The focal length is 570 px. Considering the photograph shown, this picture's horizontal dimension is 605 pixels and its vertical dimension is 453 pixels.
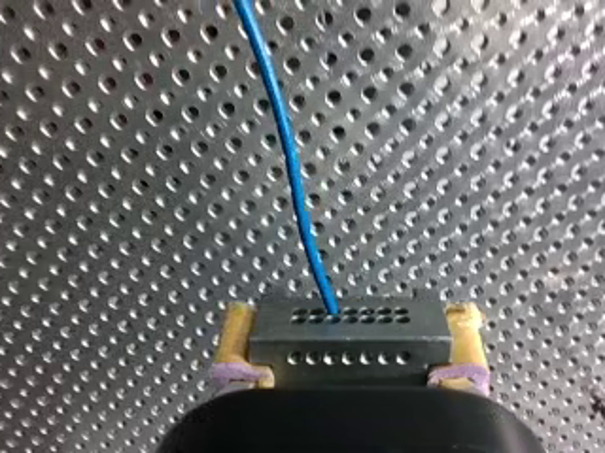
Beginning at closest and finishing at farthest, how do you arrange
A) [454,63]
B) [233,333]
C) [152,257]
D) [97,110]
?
[233,333], [454,63], [97,110], [152,257]

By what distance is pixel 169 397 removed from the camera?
0.429 meters

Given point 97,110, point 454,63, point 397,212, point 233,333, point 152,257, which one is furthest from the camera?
point 152,257

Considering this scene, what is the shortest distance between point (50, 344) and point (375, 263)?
0.233 m

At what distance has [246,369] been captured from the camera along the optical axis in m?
0.113

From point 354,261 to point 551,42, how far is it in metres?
0.170

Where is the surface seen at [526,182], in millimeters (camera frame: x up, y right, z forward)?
(27, 135, 335)

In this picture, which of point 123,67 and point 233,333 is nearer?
point 233,333

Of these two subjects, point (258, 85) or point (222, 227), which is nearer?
point (258, 85)

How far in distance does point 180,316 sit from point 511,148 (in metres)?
0.241

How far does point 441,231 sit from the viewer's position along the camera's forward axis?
0.354 meters

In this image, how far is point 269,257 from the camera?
0.368 meters

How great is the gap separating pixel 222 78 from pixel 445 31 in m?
0.122

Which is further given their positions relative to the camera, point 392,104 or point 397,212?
point 397,212

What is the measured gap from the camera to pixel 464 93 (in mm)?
312

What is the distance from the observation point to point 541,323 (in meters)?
0.385

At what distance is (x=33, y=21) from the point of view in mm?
305

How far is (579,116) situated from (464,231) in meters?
0.094

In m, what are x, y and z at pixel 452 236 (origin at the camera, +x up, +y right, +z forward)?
(-0.007, 0.095, 0.356)

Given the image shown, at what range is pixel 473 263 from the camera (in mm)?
365

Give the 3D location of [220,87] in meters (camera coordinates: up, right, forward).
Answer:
(0.076, -0.044, 0.317)

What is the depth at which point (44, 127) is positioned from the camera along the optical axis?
0.334 m

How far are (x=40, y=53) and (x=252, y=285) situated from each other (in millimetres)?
179
